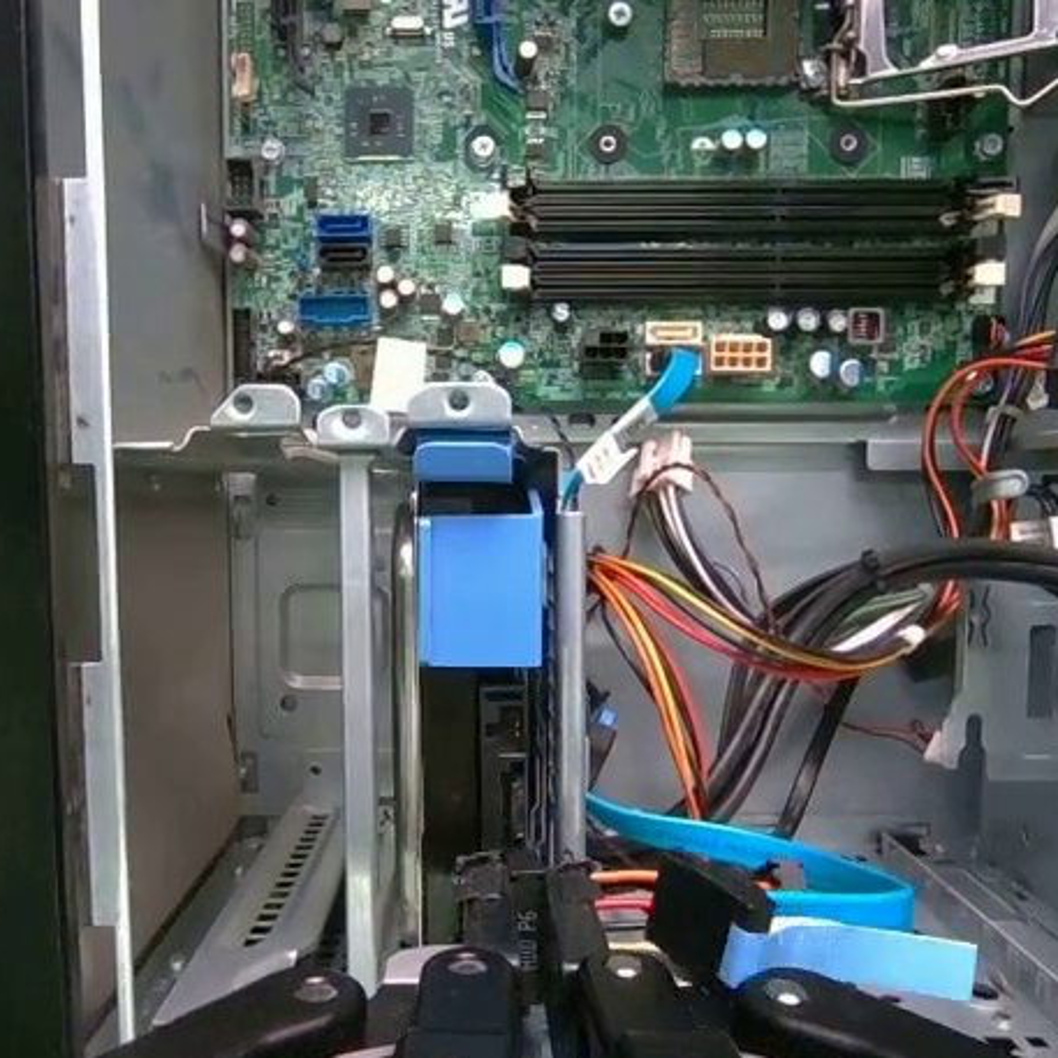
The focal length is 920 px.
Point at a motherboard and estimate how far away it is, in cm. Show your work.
Position in the image: (545, 195)
Opposite edges: (223, 206), (1010, 206)
Span in the image = 1010 - 223 = 787 px
Real span ~ 23.4 cm
Depth = focal length * real span / span in the image = 920 * 23.4 / 787 = 27.4 cm
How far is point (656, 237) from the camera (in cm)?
28.3
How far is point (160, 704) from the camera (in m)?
0.228
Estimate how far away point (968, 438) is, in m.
0.285
